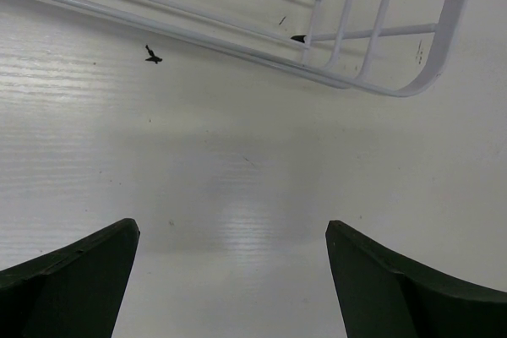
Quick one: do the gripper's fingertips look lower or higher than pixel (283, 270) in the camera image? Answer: higher
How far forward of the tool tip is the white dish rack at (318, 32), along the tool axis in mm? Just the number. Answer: 147
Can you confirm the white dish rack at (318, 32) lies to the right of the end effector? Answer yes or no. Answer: yes
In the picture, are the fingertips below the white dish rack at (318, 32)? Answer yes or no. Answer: yes
